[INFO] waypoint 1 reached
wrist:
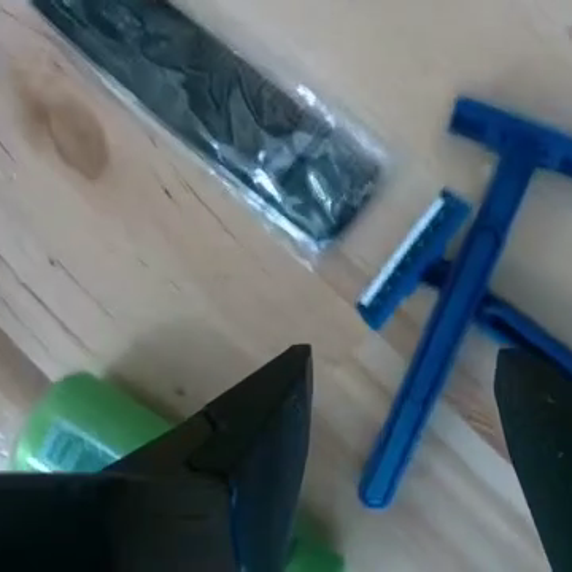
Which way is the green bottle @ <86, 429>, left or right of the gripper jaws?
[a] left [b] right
a
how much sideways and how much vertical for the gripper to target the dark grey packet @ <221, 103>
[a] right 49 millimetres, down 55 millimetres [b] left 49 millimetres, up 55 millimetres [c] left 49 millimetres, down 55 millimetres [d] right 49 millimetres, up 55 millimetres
b
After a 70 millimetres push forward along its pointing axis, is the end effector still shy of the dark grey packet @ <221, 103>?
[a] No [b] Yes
a
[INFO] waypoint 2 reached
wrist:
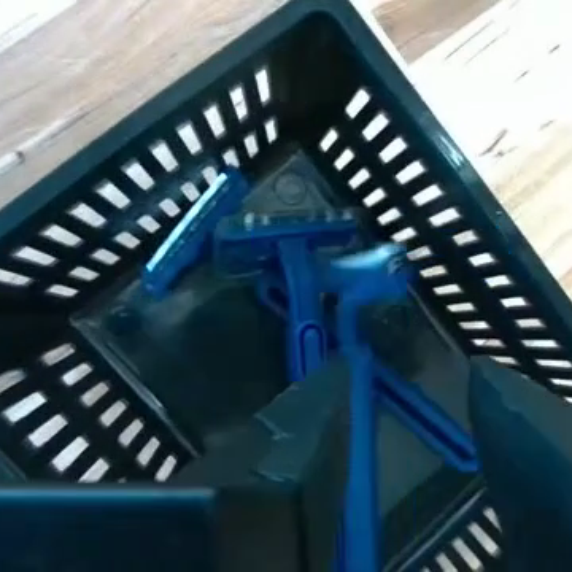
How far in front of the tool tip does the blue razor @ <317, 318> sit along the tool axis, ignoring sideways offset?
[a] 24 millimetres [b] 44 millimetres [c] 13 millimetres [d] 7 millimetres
a
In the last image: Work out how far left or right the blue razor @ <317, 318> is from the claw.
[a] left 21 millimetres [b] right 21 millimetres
a
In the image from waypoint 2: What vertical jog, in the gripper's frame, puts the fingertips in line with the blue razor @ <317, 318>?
up 4 millimetres
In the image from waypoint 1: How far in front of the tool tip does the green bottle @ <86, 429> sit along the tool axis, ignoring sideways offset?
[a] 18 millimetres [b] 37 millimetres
a
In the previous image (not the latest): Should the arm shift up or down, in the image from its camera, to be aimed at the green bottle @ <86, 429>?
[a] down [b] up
a
